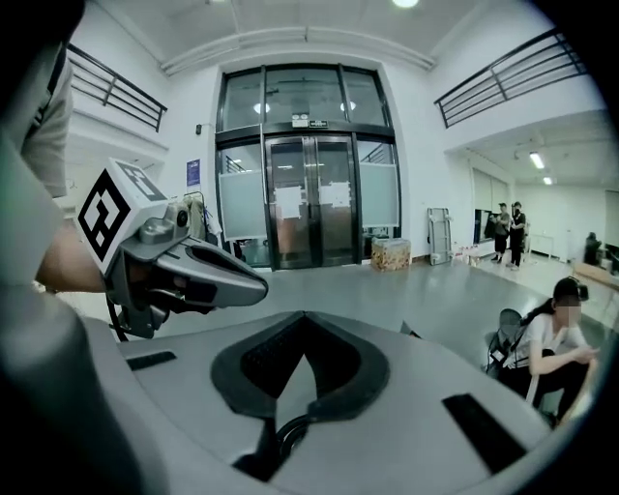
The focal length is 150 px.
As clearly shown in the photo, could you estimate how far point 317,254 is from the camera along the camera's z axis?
279.4 cm

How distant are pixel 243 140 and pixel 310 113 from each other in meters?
1.462

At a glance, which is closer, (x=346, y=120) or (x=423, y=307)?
(x=423, y=307)

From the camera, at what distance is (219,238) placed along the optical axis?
2.561 meters

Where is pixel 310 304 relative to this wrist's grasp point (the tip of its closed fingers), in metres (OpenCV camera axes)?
(0.070, 0.676, 1.538)

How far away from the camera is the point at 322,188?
2.572m

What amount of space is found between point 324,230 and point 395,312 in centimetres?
179.9

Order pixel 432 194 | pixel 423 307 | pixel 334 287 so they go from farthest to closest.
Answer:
pixel 432 194
pixel 334 287
pixel 423 307

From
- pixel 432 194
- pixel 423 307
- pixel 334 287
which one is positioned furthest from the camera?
pixel 432 194

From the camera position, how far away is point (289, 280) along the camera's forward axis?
2.316 m

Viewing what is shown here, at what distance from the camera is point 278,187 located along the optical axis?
8.331ft

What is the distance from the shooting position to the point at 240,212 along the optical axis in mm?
2632

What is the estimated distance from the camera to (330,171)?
2528 millimetres

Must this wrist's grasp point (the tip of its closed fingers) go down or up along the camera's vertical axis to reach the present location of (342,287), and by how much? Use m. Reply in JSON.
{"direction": "down", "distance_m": 0.589}

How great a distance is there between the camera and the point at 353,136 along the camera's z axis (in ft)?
7.748

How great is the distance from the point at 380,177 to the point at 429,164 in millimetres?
1129

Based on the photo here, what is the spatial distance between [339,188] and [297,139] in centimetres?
120.3

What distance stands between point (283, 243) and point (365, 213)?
1.683 m

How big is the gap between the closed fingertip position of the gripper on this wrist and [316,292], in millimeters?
1916

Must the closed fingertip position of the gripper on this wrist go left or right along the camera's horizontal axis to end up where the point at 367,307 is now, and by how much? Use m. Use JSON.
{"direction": "right", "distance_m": 0.690}

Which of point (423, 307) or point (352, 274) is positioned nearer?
point (423, 307)

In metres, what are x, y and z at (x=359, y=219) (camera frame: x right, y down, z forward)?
(1.015, -0.422, 2.655)

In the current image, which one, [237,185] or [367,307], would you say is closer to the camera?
[367,307]

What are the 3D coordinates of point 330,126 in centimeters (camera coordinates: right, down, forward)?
(46.1, -216.1, 228.6)

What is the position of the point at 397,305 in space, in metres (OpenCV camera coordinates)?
(1.059, 0.721, 1.440)

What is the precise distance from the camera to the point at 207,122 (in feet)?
6.301

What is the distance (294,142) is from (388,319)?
303.9cm
